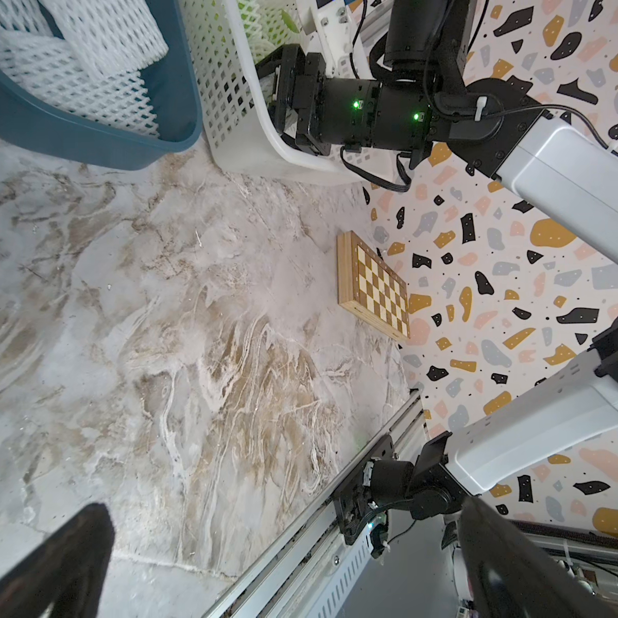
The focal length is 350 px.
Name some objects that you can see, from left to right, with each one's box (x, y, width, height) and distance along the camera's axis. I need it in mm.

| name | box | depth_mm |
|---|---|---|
| white foam net | [42, 0, 126, 80] | 251 |
| wooden chessboard | [337, 231, 72, 111] | 595 |

